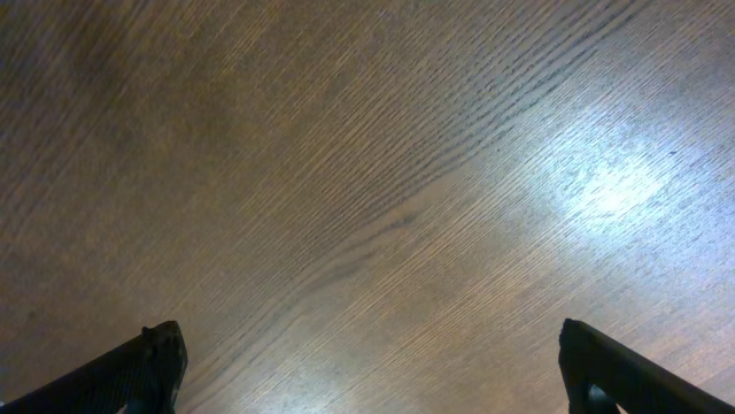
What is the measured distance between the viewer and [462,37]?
0.194 m

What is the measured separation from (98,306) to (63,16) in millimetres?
182

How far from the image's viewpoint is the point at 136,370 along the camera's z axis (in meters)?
0.079

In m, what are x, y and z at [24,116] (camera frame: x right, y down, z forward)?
(-0.190, -0.050, 0.206)

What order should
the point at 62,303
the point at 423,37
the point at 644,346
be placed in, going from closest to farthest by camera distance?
the point at 423,37 → the point at 62,303 → the point at 644,346

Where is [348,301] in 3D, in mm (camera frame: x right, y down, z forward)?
(-11, 66, 258)

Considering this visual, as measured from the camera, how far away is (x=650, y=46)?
0.647 ft

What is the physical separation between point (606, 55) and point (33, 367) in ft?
1.427

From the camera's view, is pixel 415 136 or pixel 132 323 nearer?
pixel 415 136

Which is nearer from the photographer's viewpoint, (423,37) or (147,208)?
(423,37)

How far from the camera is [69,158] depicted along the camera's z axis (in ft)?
0.708

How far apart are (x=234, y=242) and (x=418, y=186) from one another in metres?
0.121

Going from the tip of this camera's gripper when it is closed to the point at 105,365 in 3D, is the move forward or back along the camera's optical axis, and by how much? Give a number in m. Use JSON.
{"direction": "back", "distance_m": 0.022}

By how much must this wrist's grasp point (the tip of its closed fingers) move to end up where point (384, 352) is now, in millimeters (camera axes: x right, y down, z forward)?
(15, 74, 181)

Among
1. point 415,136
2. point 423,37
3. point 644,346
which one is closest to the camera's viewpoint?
point 423,37

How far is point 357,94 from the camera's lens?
205 mm

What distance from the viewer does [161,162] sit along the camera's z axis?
8.56 inches

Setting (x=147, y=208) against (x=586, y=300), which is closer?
(x=147, y=208)

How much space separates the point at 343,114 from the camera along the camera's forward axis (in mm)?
208

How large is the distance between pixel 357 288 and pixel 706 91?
9.23 inches

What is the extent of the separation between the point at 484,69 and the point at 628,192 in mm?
123

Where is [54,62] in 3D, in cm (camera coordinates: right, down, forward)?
(-16.4, -7.6, 19.6)

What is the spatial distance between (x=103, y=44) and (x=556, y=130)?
25.1 centimetres

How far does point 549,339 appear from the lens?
0.274 meters

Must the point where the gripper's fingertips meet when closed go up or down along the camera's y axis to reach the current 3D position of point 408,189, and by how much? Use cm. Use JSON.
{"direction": "up", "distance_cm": 4.5}

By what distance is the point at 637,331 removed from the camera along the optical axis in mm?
272

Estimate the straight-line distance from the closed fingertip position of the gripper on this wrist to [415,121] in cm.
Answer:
14.5
